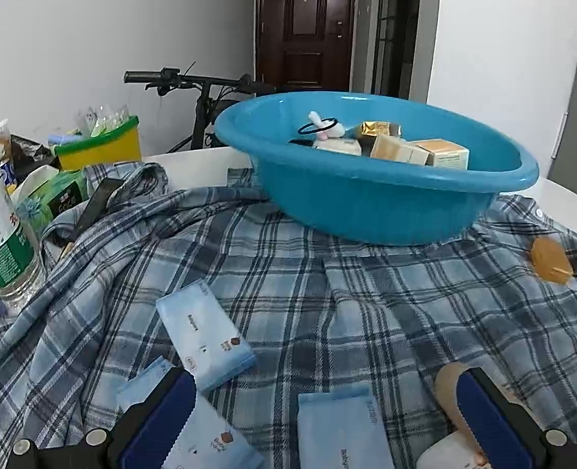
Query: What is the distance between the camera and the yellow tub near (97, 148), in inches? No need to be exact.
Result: 15 inches.
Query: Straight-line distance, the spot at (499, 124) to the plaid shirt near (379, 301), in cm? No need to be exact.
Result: 173 centimetres.
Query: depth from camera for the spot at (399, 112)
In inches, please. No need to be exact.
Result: 17 inches.
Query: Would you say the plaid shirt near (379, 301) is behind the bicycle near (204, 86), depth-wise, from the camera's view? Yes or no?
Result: No.
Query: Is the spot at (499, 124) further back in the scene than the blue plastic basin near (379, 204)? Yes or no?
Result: Yes.
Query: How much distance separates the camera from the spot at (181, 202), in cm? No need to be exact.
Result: 30 centimetres.
